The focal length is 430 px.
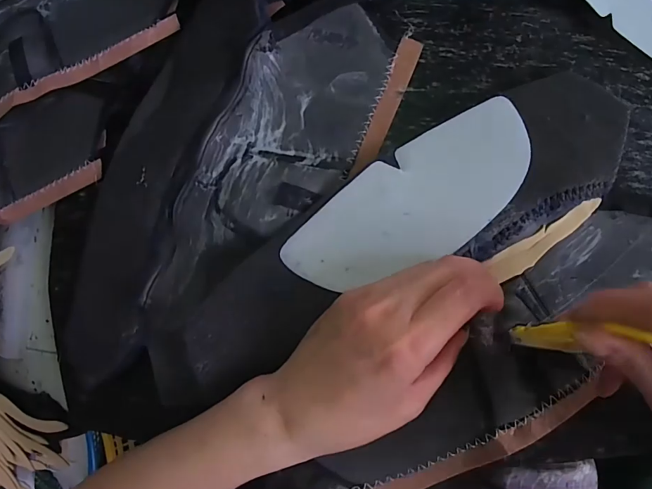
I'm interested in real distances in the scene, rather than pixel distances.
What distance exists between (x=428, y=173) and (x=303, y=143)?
8.6 centimetres

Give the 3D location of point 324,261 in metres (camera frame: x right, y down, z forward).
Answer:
(-0.001, 0.010, 0.246)

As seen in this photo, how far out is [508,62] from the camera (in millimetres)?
270

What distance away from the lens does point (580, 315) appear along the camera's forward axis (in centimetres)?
15.5

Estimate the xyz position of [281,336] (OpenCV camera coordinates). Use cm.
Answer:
(-2.5, 4.8, 22.8)

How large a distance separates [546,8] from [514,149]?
0.141 meters

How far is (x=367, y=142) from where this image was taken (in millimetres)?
278

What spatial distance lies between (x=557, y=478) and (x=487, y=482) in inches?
2.85

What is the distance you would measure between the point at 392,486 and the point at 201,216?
208 mm

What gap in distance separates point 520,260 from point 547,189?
47mm

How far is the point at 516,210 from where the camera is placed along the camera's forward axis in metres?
0.235

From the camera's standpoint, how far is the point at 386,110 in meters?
0.279

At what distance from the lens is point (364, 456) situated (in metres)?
0.237

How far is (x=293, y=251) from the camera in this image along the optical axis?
0.819 ft

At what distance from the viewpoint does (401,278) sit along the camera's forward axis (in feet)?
0.650

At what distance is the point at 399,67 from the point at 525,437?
255 mm

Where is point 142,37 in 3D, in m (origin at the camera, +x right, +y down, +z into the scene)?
(-0.167, -0.176, 0.319)

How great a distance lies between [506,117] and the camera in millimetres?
249
